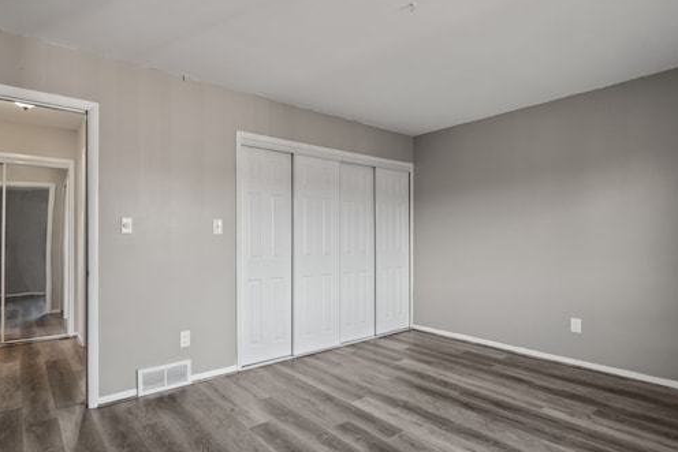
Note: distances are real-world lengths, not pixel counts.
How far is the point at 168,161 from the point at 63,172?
256 cm

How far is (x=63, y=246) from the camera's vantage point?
4.66m

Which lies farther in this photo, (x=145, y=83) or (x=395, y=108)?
(x=395, y=108)

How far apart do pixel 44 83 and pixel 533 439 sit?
386 centimetres

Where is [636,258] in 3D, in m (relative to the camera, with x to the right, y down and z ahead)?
(2.52, 0.29, 3.44)

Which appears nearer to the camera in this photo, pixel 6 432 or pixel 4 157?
pixel 6 432

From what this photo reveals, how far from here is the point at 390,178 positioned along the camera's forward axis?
16.3 ft

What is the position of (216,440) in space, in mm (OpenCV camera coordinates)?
(-735, 1287, 2254)

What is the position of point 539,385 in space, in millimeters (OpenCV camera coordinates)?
(1626, 1310, 3213)

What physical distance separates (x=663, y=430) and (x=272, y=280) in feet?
10.0

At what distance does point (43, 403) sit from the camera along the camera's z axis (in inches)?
106

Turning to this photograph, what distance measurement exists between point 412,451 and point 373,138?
3457 mm

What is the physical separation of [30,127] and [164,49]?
2795 millimetres

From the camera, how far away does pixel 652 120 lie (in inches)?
134

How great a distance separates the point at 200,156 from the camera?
10.8 ft

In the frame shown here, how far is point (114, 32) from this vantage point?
8.26 feet

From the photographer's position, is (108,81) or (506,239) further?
(506,239)

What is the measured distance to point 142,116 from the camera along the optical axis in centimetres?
298

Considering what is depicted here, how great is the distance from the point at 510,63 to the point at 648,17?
2.71 ft

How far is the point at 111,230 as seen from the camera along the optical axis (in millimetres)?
2786

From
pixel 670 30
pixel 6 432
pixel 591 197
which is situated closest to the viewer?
pixel 6 432

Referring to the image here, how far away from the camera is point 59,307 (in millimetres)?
4733

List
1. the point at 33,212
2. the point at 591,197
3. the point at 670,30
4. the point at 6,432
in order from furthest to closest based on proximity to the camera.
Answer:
the point at 33,212 > the point at 591,197 > the point at 670,30 > the point at 6,432
